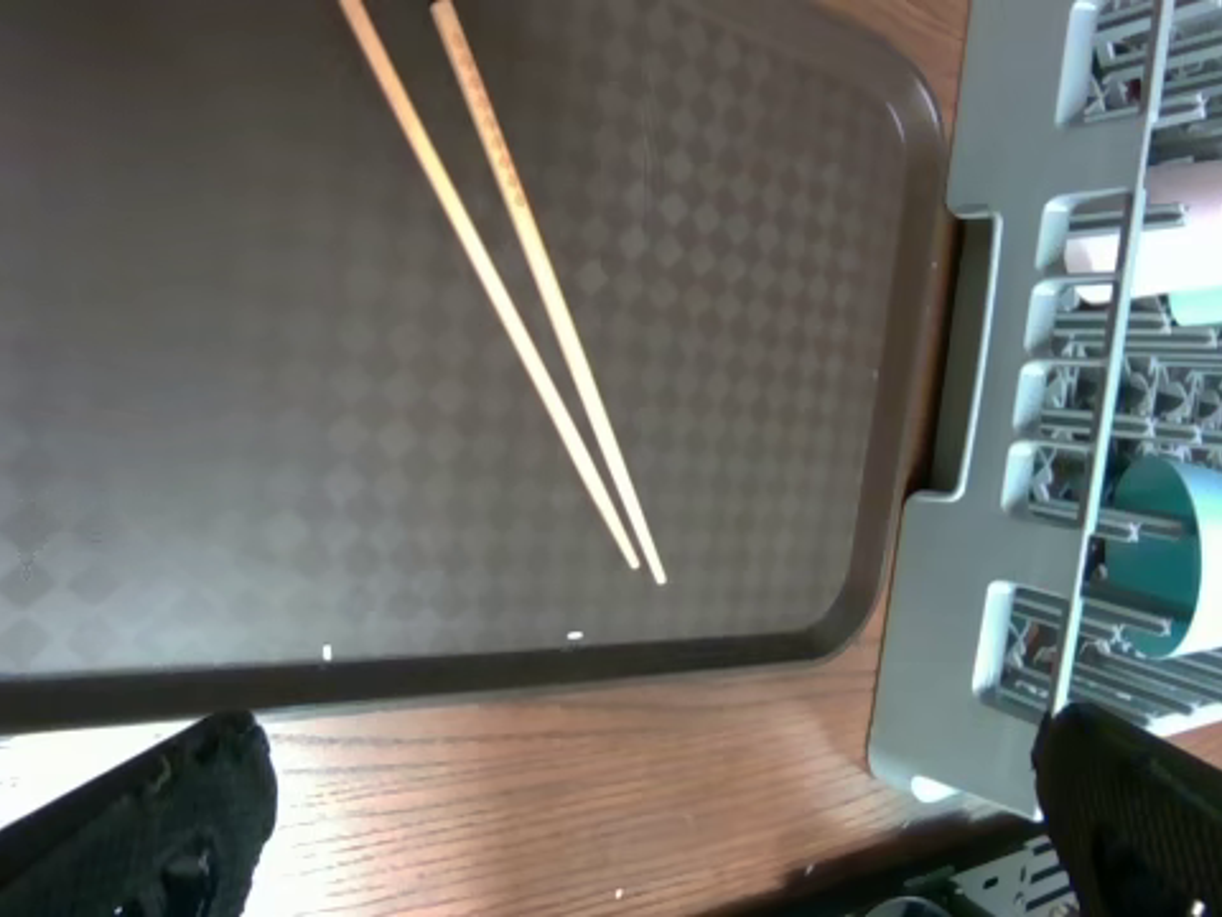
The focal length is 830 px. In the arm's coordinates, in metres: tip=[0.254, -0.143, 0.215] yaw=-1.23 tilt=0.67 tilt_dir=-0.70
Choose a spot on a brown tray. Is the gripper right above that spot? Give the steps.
Brown tray: at (197, 462)
Going straight down, the gripper lands at: (271, 482)
Gap right in the picture: about -0.021 m
Gap up in the picture: about 0.009 m
Picture right, in the arm's axes = (cos(yaw), sin(yaw)) = (cos(-1.23), sin(-1.23)) = (0.334, -0.942)
Picture up, in the arm's axes = (-sin(yaw), cos(yaw)) = (0.942, 0.334)
Move = gap right * picture right + gap up * picture up = -0.021 * (0.334, -0.942) + 0.009 * (0.942, 0.334) = (0.001, 0.023) m
Target = tip + move = (0.254, -0.143) + (0.001, 0.023) = (0.255, -0.120) m
Distance to move = sqrt(0.001^2 + 0.023^2) = 0.023 m
Lined up (within 0.02 m)? 0.023 >= 0.02, so no
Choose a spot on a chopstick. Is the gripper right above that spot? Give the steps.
Chopstick: at (456, 52)
Going straight down, the gripper lands at: (271, 482)
Gap right in the picture: about 0.067 m
Gap up in the picture: about 0.150 m
Picture right, in the arm's axes = (cos(yaw), sin(yaw)) = (cos(-1.23), sin(-1.23)) = (0.334, -0.942)
Picture up, in the arm's axes = (-sin(yaw), cos(yaw)) = (0.942, 0.334)
Move = gap right * picture right + gap up * picture up = 0.067 * (0.334, -0.942) + 0.150 * (0.942, 0.334) = (0.164, -0.013) m
Target = tip + move = (0.254, -0.143) + (0.164, -0.013) = (0.418, -0.156) m
Distance to move = sqrt(0.164^2 + (-0.013)^2) = 0.165 m
Lined up (within 0.02 m)? 0.165 >= 0.02, so no
